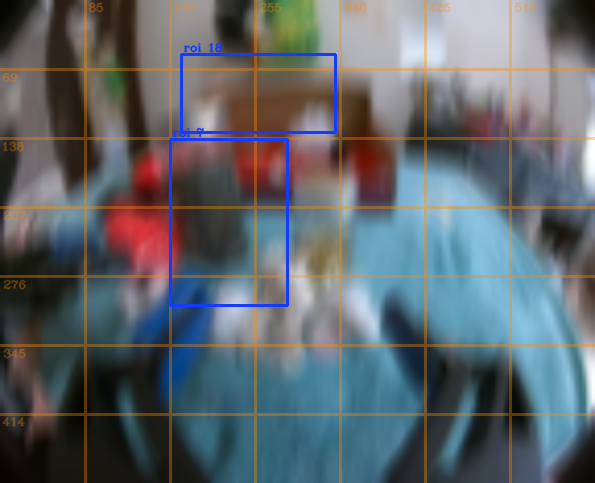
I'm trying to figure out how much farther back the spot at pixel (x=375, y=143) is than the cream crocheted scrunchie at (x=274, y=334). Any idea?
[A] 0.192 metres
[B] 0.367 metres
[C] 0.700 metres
A
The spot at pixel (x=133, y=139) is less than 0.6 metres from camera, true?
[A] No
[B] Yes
A
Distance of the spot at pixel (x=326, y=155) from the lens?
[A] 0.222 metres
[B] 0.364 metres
B
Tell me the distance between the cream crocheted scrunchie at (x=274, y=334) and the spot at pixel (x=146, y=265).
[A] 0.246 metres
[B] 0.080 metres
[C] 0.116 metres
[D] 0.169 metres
C
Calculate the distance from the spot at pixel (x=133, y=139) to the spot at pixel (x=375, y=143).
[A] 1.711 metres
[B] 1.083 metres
A
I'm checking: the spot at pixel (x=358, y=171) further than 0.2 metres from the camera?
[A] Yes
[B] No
A
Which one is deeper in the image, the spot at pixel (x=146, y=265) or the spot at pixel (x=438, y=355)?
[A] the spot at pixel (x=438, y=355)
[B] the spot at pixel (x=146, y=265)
B
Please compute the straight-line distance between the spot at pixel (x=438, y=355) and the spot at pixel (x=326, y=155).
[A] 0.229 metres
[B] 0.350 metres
B
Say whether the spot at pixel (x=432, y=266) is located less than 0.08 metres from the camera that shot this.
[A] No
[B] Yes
A
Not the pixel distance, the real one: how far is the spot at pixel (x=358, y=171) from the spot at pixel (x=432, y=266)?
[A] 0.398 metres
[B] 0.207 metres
B
